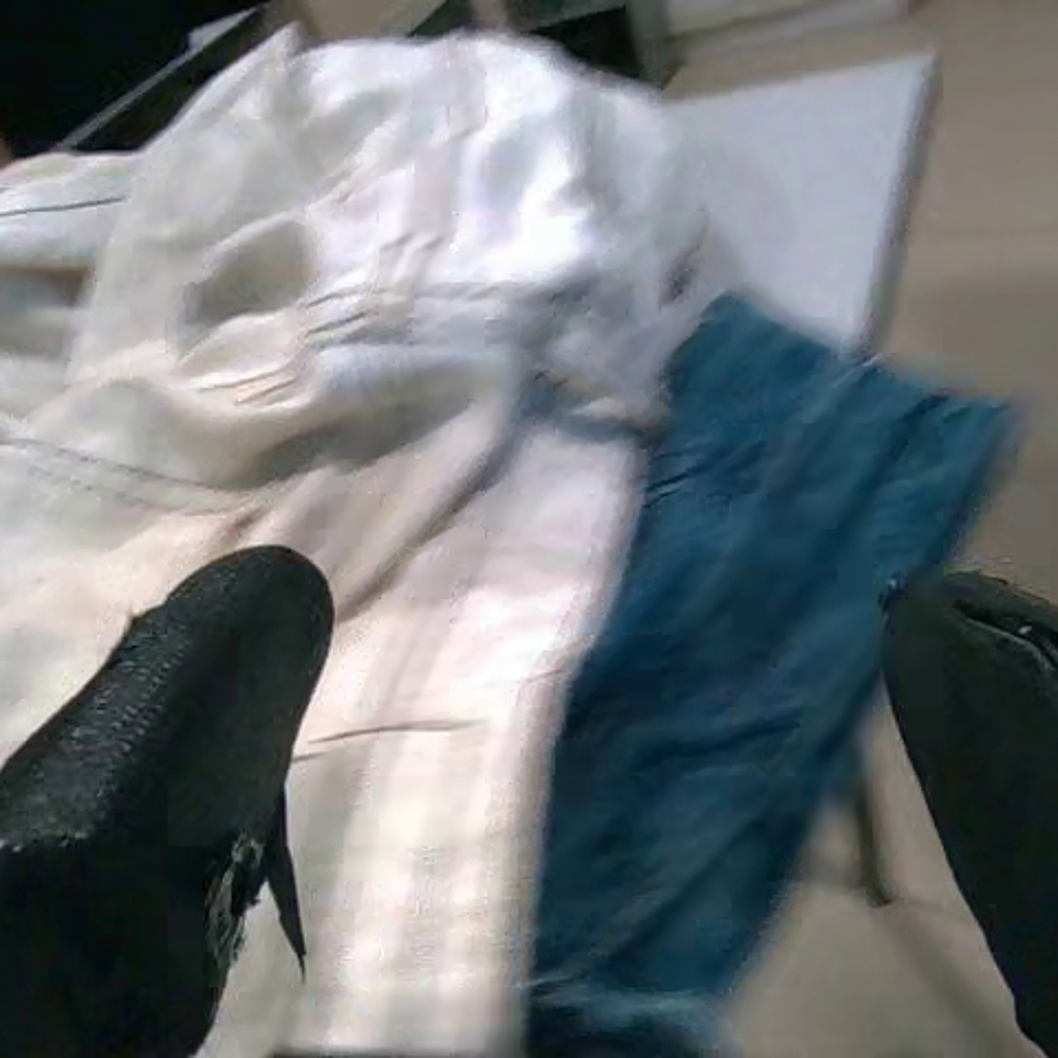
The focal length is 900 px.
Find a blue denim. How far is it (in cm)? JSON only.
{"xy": [812, 474], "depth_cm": 19.0}
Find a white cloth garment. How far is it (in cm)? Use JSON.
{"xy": [296, 325], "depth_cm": 21.0}
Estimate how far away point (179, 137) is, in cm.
28.7
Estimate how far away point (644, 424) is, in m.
0.21
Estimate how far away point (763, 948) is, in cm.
14.9
